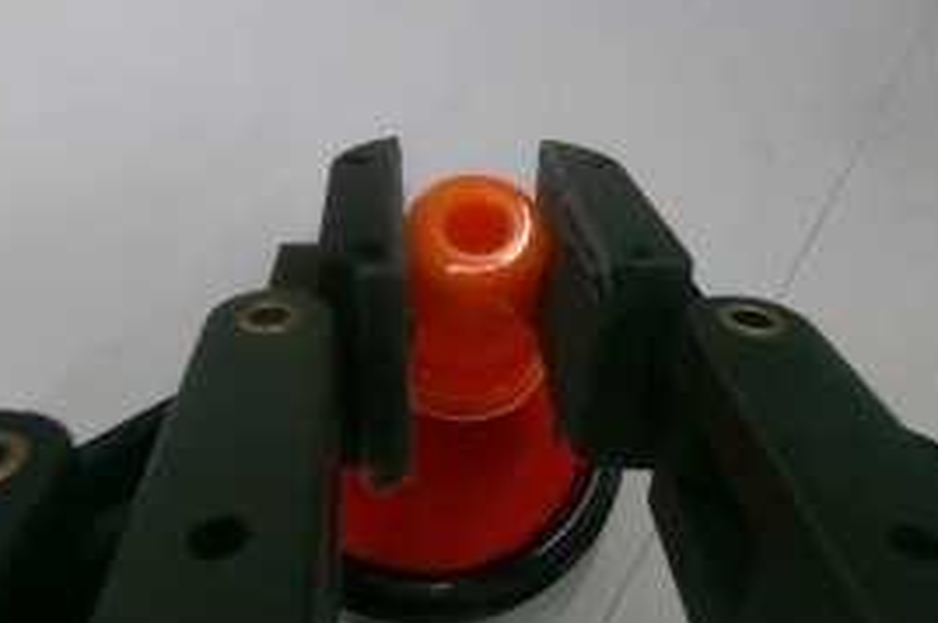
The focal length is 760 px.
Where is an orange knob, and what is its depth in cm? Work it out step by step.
Pixel: (474, 222)
Endpoints: (477, 176), (477, 418)
Size in the image = 418 - 176 = 242 px
True size ≈ 3.4 cm
Depth = focal length * true size / size in the image = 760 * 3.4 / 242 = 10.7 cm
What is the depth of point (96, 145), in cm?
16.4
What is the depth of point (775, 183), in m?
0.18
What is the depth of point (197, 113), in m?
0.17
